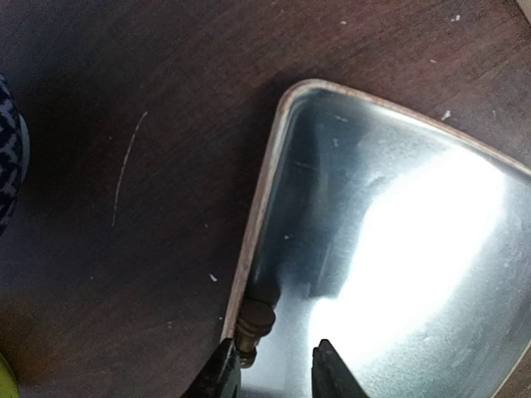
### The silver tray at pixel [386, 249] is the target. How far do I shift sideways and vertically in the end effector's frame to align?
Right: 4.5 centimetres, up: 2.6 centimetres.

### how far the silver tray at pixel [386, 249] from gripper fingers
5.9 centimetres.

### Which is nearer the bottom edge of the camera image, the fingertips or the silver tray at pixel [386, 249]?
The fingertips.

